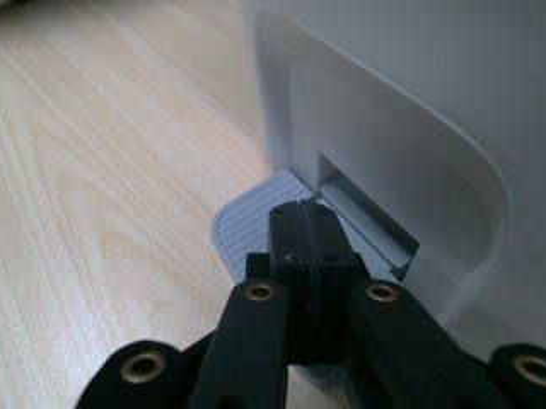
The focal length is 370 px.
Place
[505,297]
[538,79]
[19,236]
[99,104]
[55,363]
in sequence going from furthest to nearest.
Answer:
[99,104] > [19,236] > [55,363] > [505,297] > [538,79]

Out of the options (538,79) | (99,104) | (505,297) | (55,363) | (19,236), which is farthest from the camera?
(99,104)

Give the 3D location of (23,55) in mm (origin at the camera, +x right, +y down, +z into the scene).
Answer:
(-153, -92, 221)

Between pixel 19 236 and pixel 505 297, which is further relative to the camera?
pixel 19 236

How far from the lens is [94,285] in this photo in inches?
4.93

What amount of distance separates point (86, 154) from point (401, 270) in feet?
0.468

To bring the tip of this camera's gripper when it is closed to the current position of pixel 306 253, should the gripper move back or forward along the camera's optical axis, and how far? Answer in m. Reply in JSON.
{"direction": "back", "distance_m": 0.034}

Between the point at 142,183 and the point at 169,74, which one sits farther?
the point at 169,74

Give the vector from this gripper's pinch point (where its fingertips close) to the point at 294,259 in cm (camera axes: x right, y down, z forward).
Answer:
(-0.1, 0.5, -3.6)

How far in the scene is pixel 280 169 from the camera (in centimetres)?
13.2

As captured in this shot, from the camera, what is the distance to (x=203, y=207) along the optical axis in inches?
5.64

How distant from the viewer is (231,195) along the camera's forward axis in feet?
0.479

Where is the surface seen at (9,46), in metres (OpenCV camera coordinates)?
(-0.168, -0.100, 0.229)

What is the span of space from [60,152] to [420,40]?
0.164m

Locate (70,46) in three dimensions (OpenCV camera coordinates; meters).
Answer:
(-0.126, -0.098, 0.225)

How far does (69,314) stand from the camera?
0.119 metres

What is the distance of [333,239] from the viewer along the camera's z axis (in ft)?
0.269

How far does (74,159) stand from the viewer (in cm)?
16.3

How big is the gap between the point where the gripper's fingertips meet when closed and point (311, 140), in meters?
0.027

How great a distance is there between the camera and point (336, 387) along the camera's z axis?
0.282ft

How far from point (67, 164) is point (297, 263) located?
132mm

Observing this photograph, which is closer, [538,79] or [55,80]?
[538,79]

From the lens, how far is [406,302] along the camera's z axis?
65 mm

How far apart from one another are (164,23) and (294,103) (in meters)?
0.173

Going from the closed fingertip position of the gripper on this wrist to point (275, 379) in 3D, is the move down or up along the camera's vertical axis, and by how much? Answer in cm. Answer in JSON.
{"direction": "down", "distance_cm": 1.7}

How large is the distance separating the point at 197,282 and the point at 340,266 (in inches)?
2.57
